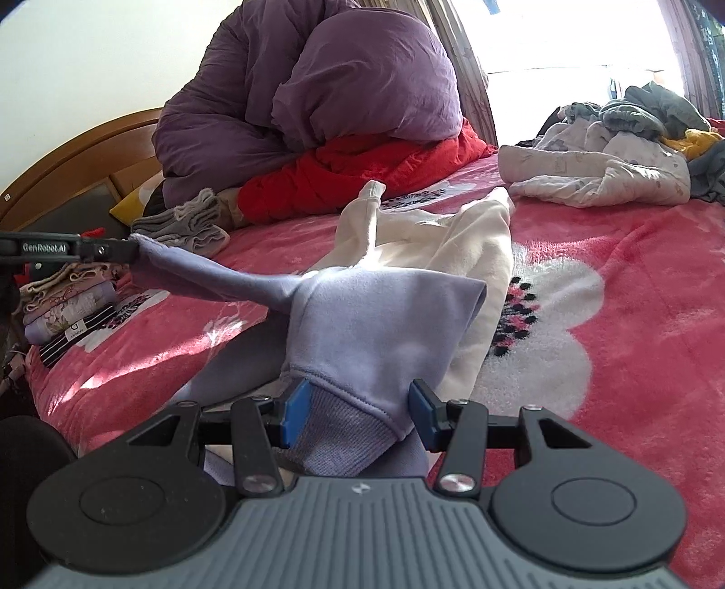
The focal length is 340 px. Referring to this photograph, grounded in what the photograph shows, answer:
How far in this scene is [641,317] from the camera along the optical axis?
173 mm

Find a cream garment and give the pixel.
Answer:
[434, 244]

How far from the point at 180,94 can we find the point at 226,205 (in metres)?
0.378

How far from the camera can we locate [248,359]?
0.199m

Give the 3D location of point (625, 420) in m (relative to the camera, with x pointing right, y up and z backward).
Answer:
(0.137, -0.058, -0.125)

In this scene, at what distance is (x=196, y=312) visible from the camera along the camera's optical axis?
0.409m

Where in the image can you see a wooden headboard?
[76,153]

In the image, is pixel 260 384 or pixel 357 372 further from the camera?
pixel 260 384

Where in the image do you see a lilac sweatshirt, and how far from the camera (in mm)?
(362, 317), 175 mm

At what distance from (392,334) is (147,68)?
1746 millimetres

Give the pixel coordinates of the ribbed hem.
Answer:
(344, 435)

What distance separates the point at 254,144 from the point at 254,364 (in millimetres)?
741

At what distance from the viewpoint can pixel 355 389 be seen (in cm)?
14.7

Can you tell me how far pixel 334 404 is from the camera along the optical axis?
14.3cm

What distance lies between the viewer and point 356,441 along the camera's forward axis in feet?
0.445

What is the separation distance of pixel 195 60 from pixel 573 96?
3126 millimetres

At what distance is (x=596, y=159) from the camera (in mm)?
342

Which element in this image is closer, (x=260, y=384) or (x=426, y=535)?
(x=426, y=535)

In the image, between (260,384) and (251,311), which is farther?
(251,311)

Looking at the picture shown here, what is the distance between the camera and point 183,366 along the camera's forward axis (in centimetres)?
29.8

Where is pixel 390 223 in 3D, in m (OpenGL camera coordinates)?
(0.039, 0.103, -0.408)
